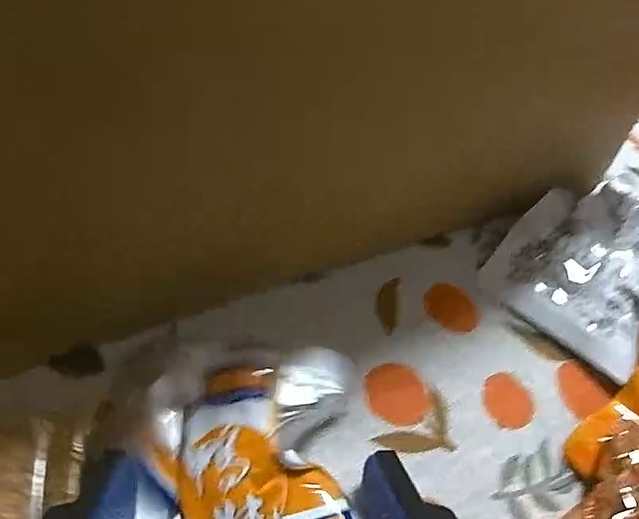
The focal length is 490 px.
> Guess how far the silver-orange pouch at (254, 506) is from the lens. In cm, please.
10.0
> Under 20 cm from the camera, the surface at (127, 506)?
Yes
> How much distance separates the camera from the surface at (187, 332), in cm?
14.5
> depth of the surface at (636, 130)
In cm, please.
33.1
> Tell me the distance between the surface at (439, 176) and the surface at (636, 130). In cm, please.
29.1
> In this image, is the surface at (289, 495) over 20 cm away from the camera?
No
